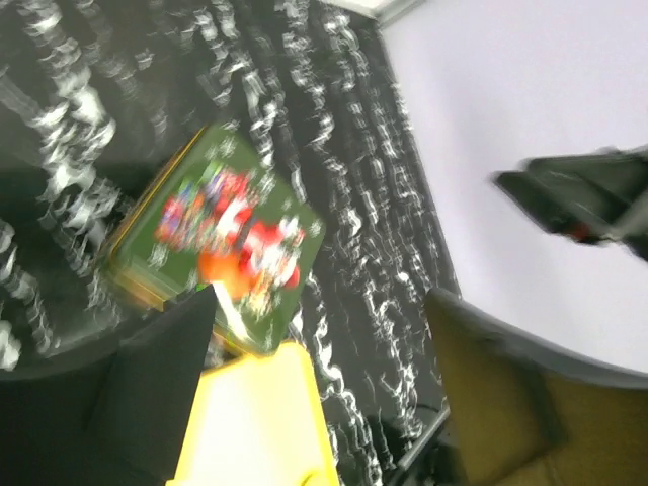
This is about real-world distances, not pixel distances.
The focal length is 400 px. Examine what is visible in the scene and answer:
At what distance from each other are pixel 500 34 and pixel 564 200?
516 millimetres

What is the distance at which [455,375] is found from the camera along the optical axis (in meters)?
0.119

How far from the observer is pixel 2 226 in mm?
289

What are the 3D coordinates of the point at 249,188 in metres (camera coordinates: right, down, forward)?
(-0.073, -0.055, 0.378)

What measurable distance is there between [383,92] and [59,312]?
2.021ft

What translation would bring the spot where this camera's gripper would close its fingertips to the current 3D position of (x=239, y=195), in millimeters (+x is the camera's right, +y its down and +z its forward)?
(-78, -67, 218)

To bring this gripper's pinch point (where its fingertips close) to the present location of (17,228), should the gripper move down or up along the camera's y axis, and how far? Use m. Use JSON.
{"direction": "up", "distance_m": 0.033}

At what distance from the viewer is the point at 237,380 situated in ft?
1.307

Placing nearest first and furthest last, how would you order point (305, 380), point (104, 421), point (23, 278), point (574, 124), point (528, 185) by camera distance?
point (104, 421)
point (23, 278)
point (528, 185)
point (305, 380)
point (574, 124)

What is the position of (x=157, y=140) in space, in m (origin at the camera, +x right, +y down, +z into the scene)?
(-0.167, -0.106, 0.390)

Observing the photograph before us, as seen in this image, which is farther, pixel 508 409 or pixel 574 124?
pixel 574 124

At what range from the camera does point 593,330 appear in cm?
69.5

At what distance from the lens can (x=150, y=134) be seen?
38.5 centimetres

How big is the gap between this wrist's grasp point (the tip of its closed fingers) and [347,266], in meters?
0.409

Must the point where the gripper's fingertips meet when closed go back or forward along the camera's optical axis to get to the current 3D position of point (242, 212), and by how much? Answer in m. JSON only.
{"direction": "forward", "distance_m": 0.217}

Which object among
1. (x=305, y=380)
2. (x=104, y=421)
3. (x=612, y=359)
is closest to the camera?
(x=104, y=421)

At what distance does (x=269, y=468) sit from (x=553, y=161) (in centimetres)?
39.1

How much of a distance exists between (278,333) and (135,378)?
0.290 meters

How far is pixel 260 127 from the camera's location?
0.490 m

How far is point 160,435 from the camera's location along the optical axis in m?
0.103

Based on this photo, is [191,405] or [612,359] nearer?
[191,405]

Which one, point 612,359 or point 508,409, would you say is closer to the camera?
point 508,409

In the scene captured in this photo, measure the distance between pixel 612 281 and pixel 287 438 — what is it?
1.946ft

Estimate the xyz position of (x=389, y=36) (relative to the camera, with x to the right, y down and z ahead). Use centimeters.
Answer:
(13.0, -42.7, 79.8)

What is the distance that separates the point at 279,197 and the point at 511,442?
0.346m

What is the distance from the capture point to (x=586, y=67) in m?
0.610

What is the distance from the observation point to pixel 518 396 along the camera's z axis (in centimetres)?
8.0
